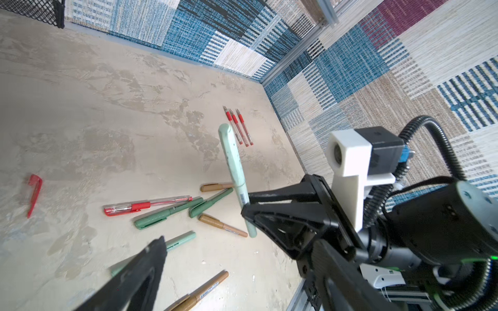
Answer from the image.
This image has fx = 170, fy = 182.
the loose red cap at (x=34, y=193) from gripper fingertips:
11.9 in.
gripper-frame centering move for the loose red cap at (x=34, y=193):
10.5 in left / 2.5 in down.
